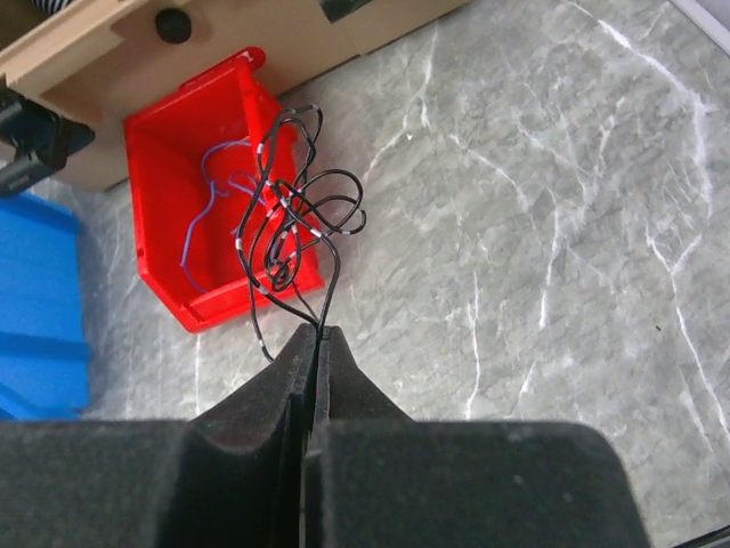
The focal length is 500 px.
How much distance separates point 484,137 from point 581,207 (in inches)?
3.43

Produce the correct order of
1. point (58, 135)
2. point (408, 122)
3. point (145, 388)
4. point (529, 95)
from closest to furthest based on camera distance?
point (58, 135)
point (529, 95)
point (408, 122)
point (145, 388)

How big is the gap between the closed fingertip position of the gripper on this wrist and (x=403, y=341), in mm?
217

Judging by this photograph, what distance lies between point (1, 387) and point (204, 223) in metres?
0.202

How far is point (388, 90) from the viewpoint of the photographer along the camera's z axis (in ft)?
1.348

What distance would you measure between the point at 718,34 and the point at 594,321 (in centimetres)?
21.0

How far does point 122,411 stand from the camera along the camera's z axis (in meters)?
0.426

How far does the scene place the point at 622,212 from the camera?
13.08 inches

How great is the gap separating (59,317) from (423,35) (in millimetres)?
407

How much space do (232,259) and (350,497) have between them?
40.8 centimetres

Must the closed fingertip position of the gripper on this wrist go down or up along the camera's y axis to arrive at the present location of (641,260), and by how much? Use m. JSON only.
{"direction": "up", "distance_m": 0.026}

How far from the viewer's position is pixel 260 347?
39.6cm

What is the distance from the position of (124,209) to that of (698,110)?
0.483m

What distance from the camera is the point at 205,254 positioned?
425 millimetres

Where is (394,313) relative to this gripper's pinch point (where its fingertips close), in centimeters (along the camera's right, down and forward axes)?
(3.5, 1.1, 21.8)

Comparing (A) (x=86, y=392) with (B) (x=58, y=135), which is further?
(A) (x=86, y=392)

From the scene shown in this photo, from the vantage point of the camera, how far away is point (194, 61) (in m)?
0.362

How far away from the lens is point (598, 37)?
36.4cm

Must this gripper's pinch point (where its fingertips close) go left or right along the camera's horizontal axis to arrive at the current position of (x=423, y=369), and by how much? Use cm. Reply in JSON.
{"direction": "right", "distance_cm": 5.5}

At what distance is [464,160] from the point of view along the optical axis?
37.6 centimetres

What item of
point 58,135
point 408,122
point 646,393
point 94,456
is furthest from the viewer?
point 408,122

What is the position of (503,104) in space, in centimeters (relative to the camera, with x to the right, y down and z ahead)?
(10.3, -12.7, 37.5)

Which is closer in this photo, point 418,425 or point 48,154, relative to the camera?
point 418,425

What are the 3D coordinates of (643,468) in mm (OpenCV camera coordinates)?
(163, 114, 297)

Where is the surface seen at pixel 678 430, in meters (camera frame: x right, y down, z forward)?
(0.181, 0.091, 0.296)

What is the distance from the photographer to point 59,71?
1.008ft

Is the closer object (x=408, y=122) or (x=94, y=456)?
(x=94, y=456)
